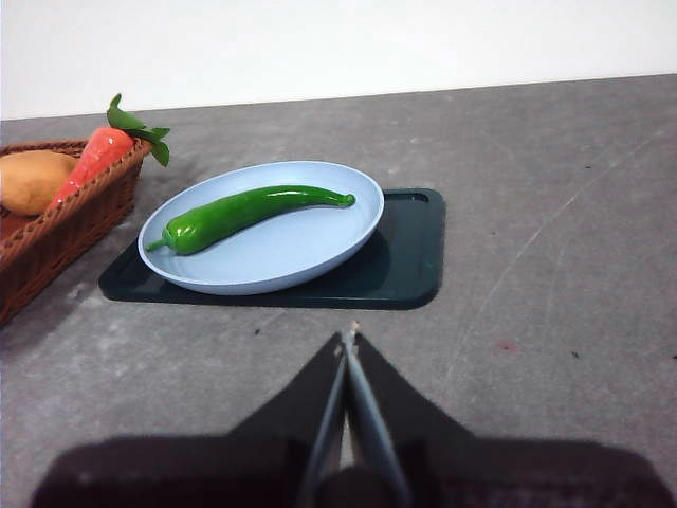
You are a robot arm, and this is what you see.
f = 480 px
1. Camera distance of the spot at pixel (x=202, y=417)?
266 millimetres
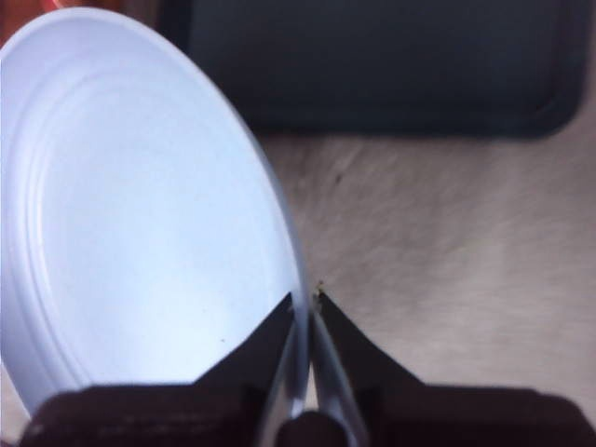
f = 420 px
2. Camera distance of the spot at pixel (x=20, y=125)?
198 millimetres
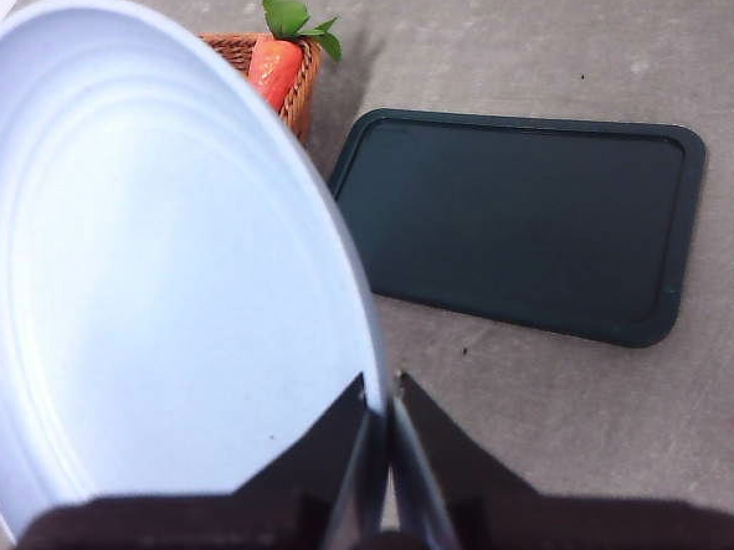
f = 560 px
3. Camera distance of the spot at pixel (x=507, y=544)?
53 millimetres
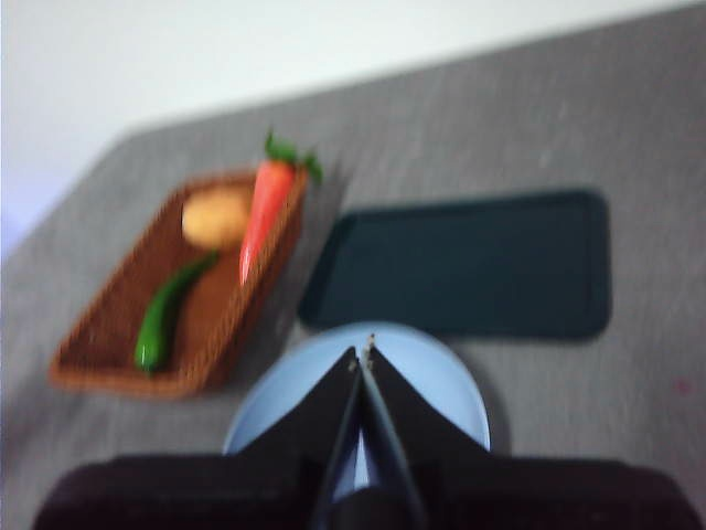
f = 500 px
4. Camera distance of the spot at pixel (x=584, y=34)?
623 millimetres
